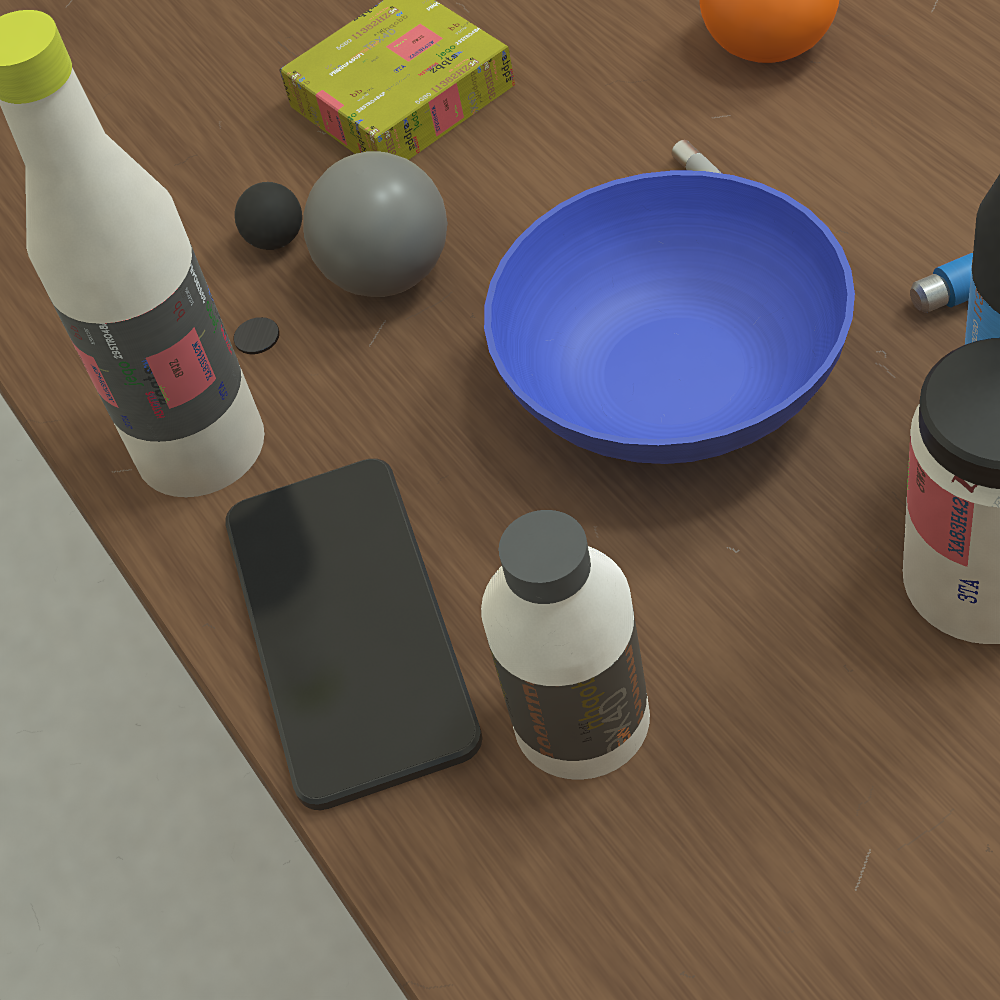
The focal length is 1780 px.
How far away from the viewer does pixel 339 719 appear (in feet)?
2.300

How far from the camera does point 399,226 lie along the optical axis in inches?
31.40

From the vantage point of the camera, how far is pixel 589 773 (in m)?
0.675

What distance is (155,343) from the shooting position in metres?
0.713

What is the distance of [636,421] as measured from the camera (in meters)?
0.773

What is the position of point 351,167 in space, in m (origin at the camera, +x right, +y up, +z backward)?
(-0.067, 0.150, -0.805)

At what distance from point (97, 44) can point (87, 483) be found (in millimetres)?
315

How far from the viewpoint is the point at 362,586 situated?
0.737 meters

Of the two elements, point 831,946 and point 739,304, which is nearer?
point 831,946

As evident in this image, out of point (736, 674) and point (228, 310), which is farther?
point (228, 310)

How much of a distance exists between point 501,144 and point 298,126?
11.1 cm

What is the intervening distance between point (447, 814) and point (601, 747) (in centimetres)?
6.6

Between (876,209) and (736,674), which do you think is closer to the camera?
(736,674)

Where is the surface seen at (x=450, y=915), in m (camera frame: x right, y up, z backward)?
(-0.018, -0.152, -0.654)

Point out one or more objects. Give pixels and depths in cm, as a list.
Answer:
- box (398, 77): 89.9 cm
- phone (350, 635): 72.4 cm

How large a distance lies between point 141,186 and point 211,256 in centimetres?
20.0

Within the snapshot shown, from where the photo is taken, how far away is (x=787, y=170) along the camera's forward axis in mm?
856

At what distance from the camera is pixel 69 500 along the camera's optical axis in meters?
1.632
